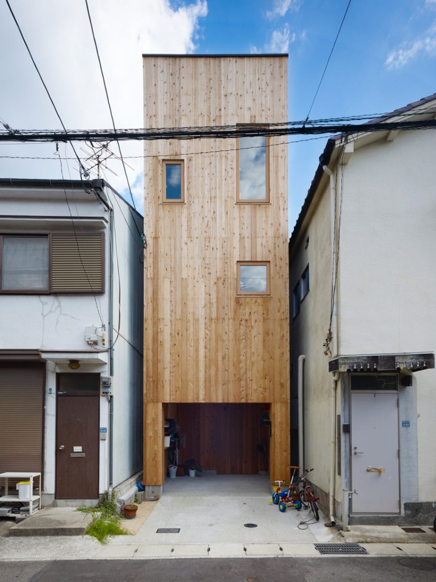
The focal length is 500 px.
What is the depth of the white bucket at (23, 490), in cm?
918.8
